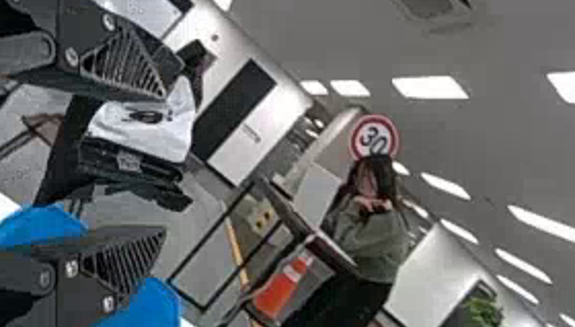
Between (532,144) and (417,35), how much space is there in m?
1.388

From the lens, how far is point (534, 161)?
3.957 meters

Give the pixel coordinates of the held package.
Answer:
(138, 136)

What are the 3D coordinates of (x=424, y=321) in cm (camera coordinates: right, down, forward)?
(220.7, 255.2, 708.8)

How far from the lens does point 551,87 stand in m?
3.022

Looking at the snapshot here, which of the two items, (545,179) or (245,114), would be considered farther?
(245,114)

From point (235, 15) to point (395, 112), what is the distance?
10.722 ft

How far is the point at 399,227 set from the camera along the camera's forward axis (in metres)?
1.927

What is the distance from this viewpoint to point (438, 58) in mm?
3817

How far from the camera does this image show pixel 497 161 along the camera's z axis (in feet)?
14.740

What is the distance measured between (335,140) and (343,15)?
97.61 inches

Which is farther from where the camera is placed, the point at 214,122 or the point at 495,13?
the point at 214,122

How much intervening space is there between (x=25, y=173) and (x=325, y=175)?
81.32 inches

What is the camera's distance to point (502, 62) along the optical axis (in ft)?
10.505

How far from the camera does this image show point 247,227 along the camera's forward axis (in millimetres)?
5954

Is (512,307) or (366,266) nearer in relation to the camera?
(366,266)

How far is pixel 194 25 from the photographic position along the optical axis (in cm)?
717.9

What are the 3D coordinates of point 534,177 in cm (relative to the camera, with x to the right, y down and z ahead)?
(239.0, 13.8, 417.8)
